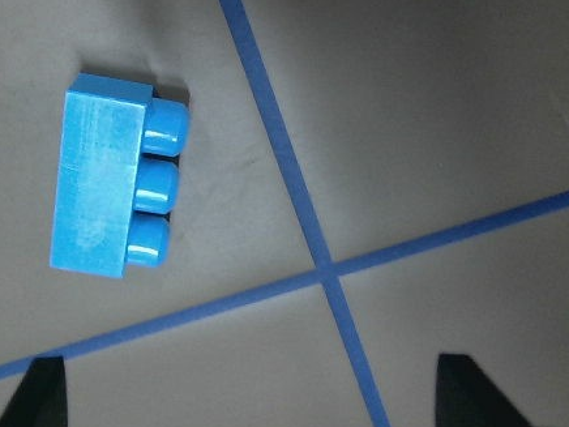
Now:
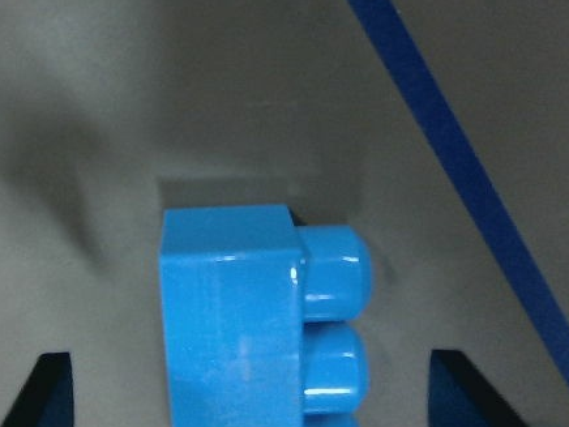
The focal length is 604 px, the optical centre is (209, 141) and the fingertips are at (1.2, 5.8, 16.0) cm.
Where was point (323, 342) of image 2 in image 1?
[153, 168]
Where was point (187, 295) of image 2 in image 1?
[78, 116]
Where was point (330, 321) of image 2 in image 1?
[160, 155]
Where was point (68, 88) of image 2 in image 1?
out of view
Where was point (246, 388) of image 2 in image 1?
[102, 180]
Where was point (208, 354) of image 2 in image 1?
[84, 155]
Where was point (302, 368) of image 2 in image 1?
[137, 177]
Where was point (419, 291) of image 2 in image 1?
[224, 159]
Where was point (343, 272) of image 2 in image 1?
[171, 125]
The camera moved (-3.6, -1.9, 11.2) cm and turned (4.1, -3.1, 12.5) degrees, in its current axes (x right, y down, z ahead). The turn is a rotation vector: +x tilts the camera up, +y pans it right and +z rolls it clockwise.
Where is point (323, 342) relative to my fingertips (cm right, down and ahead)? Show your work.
Same point in image 1: (153, 168)
Lens distortion: small
Corrected for the turn = (153, 168) rotated by (-4.1, 3.1, -12.5) degrees = (197, 219)
Shift in x = 197 − 323 = -126 px
Pixels from centre = 197 − 209 = -12 px
Depth = (focal length × move right − pixels from centre × move ahead) / shift = (604 × (-3.6) − (-12) × 11.2) / (-126) = (-2174.4 − (-134.4)) / (-126) = -2040 / (-126) = 16.2 cm
Right of the camera = (x − centre x) × depth / focal length = (323 − 209) × 16.2 / 604 = 3.1 cm
Down from the camera = (y − centre y) × depth / focal length = (342 − 141) × 16.2 / 604 = 5.4 cm
Offset = (right, down, depth) − fingertips = (3.1, 5.4, 16.2) − (1.2, 5.8, 16.0) = (1.9, -0.4, 0.2) cm
Is that point where the fingertips would close? yes
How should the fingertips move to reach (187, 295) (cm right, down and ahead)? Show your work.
Same point in image 1: (78, 116)
Lens distortion: small
Corrected for the turn = (78, 116) rotated by (-4.1, 3.1, -12.5) degrees = (114, 184)
Shift in y = 184 − 295 = -111 px
Pixels from centre = 184 − 141 = 43 px
Depth = (focal length × move down − pixels from centre × move ahead) / shift = (604 × (-1.9) − 43 × 11.2) / (-111) = (-1147.6 − 481.6) / (-111) = -1629.2 / (-111) = 14.7 cm
Right of the camera = (x − centre x) × depth / focal length = (187 − 209) × 14.7 / 604 = -0.5 cm
Down from the camera = (y − centre y) × depth / focal length = (295 − 141) × 14.7 / 604 = 3.7 cm
Offset = (right, down, depth) − fingertips = (-0.5, 3.7, 14.7) − (1.2, 5.8, 16.0) = (-1.7, -2.1, -1.3) cm
Is that point where the fingertips would close? no
